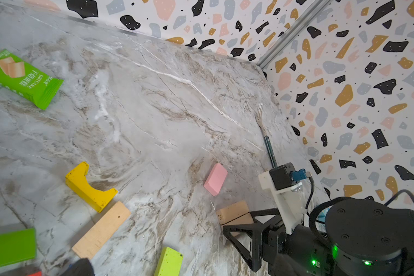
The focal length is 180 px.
How far does the arm still need to advance before the fingertips are even with the pink bar @ [215, 179]?
(a) 43.2 centimetres (b) 25.2 centimetres

(b)

The pink bar @ [215, 179] left of the gripper?
(a) Yes (b) No

(b)

